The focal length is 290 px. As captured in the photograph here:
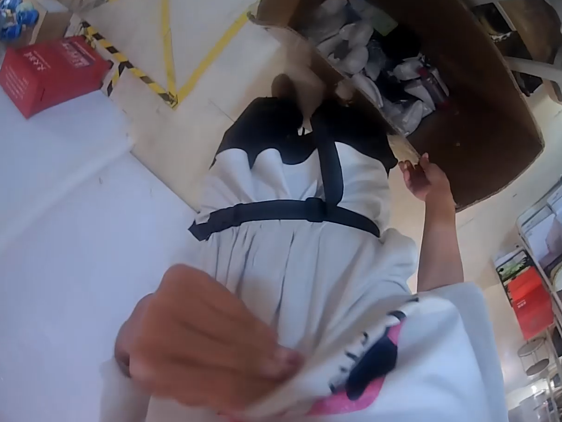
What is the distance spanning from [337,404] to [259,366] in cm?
5.7

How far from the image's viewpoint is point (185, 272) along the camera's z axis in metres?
0.155

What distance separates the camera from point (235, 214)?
1.148 feet

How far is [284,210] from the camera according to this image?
13.20 inches

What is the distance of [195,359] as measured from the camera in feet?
0.387

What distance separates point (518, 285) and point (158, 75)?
208.5 centimetres

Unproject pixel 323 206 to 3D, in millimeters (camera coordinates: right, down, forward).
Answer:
(50, -5, 335)

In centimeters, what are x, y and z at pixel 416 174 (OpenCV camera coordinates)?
(29.8, -8.4, 57.3)

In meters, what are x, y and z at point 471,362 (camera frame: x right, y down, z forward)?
(0.159, 0.122, 0.171)

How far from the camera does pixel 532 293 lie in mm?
998

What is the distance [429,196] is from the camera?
46.9 centimetres

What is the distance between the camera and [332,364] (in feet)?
0.440

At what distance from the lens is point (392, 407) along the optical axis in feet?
0.455

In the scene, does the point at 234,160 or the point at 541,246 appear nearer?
the point at 234,160

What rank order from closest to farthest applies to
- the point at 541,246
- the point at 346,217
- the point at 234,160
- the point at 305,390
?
the point at 305,390 → the point at 346,217 → the point at 234,160 → the point at 541,246

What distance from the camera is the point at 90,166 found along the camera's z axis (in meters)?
1.089

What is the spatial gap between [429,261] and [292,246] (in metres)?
0.256

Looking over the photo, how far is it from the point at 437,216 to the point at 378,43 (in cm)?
81.9

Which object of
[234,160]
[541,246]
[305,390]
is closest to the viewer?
[305,390]

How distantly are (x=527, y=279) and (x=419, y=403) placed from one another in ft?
4.929

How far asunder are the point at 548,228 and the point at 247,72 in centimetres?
164.3

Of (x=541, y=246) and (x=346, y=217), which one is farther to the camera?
(x=541, y=246)

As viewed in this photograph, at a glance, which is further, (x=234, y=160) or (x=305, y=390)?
(x=234, y=160)
